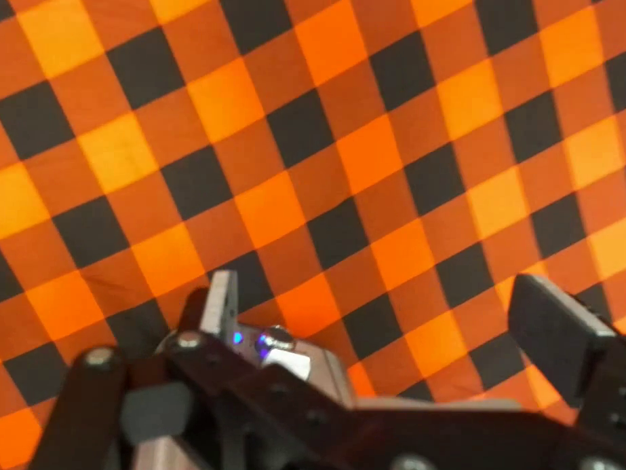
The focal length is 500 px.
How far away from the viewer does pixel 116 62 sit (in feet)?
1.085

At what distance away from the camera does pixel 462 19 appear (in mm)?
363

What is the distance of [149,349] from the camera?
0.380 m

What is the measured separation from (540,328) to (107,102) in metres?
0.303

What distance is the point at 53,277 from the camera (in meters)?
0.355

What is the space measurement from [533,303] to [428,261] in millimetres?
253

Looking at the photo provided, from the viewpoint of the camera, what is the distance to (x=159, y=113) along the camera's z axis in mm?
343

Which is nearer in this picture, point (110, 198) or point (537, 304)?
point (537, 304)

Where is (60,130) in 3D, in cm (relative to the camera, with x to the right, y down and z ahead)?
(-17.5, -7.3, 33.4)

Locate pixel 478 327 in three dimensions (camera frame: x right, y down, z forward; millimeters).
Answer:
(137, 76, 424)

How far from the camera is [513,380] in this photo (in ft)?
1.448

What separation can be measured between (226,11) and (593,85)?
0.278 meters

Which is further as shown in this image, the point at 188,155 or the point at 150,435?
the point at 188,155

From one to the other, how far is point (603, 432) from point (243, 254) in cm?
30.9

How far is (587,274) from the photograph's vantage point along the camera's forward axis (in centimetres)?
43.0

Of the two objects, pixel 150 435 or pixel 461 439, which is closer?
pixel 461 439

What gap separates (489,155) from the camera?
0.391 meters
